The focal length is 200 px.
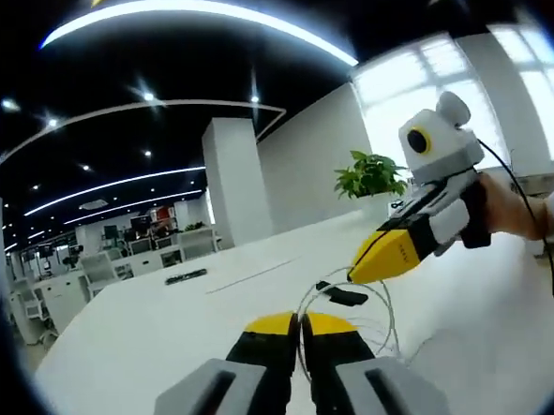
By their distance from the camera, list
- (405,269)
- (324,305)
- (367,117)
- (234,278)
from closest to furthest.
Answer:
(405,269) → (324,305) → (234,278) → (367,117)

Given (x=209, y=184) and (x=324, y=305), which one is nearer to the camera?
(x=324, y=305)

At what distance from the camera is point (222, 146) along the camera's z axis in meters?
2.740

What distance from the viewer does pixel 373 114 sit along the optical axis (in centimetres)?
215.5

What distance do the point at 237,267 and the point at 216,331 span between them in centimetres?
35.7

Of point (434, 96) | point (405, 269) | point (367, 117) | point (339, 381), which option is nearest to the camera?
point (339, 381)

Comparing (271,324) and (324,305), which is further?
(324,305)

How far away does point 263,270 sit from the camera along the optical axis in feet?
1.588

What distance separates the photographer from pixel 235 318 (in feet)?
0.798

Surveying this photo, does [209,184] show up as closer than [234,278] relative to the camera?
No

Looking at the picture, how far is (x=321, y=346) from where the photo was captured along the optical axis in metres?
0.065

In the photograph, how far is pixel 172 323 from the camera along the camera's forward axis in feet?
0.791

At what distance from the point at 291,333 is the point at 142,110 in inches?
129.88

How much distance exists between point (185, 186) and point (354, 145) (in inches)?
171.60

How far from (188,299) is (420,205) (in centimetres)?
41.3

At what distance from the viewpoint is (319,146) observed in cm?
291.1

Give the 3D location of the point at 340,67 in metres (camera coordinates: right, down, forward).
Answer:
(0.834, -1.999, 2.185)

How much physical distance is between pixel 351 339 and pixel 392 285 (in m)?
0.229

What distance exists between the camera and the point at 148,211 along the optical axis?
4679 millimetres

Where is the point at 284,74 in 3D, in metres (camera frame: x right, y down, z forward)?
(0.058, -1.855, 2.307)

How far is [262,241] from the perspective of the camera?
1072mm

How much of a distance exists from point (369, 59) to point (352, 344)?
2990mm

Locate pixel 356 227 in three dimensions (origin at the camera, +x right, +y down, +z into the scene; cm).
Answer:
(34.5, 8.3, 80.9)
